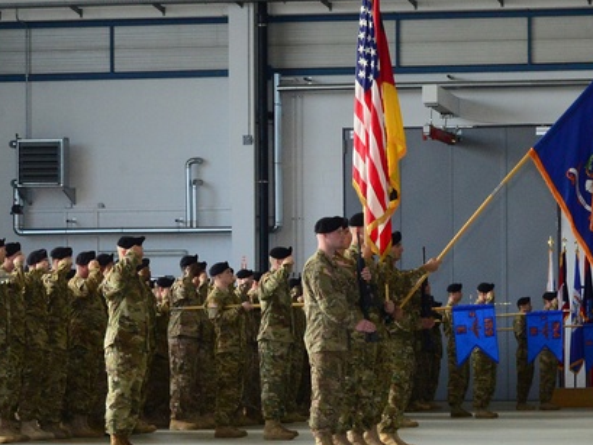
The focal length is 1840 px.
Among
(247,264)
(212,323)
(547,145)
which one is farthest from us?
(247,264)

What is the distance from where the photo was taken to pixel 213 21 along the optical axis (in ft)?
94.2

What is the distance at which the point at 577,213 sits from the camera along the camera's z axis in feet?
50.6

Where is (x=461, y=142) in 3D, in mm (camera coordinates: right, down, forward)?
(2565, -1237, 28576)

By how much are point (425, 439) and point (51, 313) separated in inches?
148

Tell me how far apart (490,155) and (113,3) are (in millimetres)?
6244

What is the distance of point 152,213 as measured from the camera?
2852 centimetres

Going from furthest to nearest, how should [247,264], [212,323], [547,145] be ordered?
[247,264] > [212,323] > [547,145]

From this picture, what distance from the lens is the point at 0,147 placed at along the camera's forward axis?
29039 mm

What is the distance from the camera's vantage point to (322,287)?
13.8 meters

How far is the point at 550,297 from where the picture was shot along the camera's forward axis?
2603cm

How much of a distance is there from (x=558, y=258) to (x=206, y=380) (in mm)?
8938

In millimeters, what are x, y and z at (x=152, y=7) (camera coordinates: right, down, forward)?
(-2208, -3304, 28617)

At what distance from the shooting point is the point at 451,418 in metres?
23.3

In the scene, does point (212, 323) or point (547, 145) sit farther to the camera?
point (212, 323)

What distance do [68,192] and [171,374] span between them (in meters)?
10.2

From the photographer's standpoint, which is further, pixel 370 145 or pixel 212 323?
pixel 212 323

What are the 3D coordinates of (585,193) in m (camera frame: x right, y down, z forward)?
(2.43, -0.25, 15.48)

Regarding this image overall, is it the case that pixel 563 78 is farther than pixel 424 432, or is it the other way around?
pixel 563 78

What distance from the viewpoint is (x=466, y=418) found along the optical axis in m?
23.2

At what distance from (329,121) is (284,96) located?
803 mm

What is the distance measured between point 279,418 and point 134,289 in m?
3.04

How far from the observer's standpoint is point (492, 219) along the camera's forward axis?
28491mm
